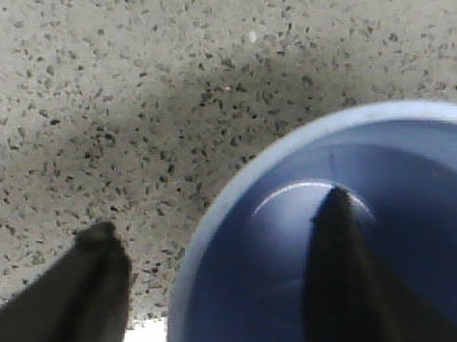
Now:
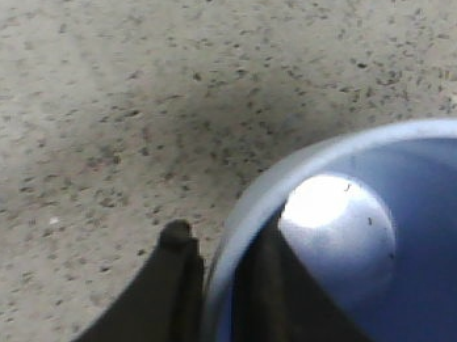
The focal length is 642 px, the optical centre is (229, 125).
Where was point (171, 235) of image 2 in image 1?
on the gripper
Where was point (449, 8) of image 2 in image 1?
out of view
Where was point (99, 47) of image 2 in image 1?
out of view
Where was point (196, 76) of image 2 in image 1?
out of view
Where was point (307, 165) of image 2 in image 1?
moved
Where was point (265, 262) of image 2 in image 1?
on the gripper
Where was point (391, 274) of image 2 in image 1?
out of view
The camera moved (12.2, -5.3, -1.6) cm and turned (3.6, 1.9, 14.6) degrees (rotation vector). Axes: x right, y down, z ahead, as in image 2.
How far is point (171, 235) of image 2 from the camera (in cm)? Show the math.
In image 1: it moves with the camera, so can't triangulate
Depth ≈ 11.5 cm
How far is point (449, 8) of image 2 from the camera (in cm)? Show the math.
In image 1: out of view, so can't triangulate
Depth ≈ 24.3 cm
